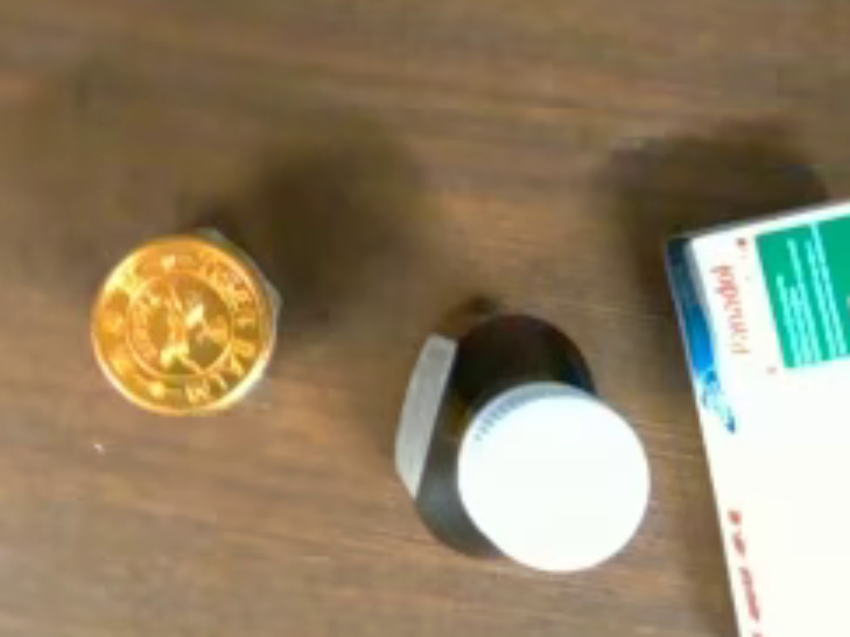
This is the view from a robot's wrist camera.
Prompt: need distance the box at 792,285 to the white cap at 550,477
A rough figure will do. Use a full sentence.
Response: The box at 792,285 and the white cap at 550,477 sit about 0.12 m from each other.

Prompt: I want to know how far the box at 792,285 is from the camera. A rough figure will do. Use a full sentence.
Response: In camera coordinates, the box at 792,285 has a depth of 0.27 m.

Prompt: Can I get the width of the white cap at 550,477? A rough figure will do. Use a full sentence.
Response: For the white cap at 550,477, the width is 0.03 m.

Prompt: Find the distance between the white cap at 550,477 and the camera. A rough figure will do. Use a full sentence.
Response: The estimated depth of the white cap at 550,477 from the camera is 0.19 m.

